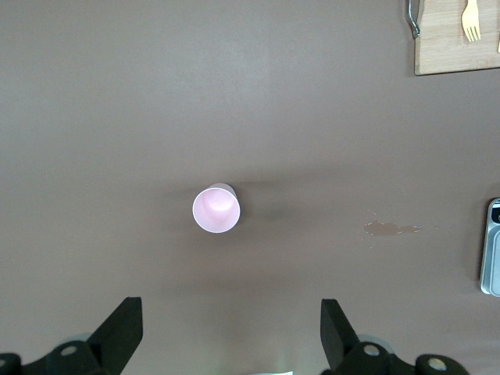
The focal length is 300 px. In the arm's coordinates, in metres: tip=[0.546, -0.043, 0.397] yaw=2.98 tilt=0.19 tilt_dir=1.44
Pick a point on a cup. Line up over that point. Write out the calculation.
Cup: at (216, 206)
Spot straight below the gripper: (245, 165)
Gap right in the image ≈ -0.055 m
Gap up in the image ≈ -0.073 m
Image right, in the arm's axes = (cos(yaw), sin(yaw)) = (cos(2.98), sin(2.98)) = (-0.987, 0.161)
Image up, in the arm's axes = (-sin(yaw), cos(yaw)) = (-0.161, -0.987)
Move = gap right * image right + gap up * image up = -0.055 * (-0.987, 0.161) + (-0.073) * (-0.161, -0.987) = (0.066, 0.063) m
Target = tip + move = (0.546, -0.043) + (0.066, 0.063) = (0.612, 0.020) m
Length of the move = sqrt(0.066^2 + 0.063^2) = 0.091 m
Lined up to begin with (within 0.02 m)? 0.091 >= 0.02, so no
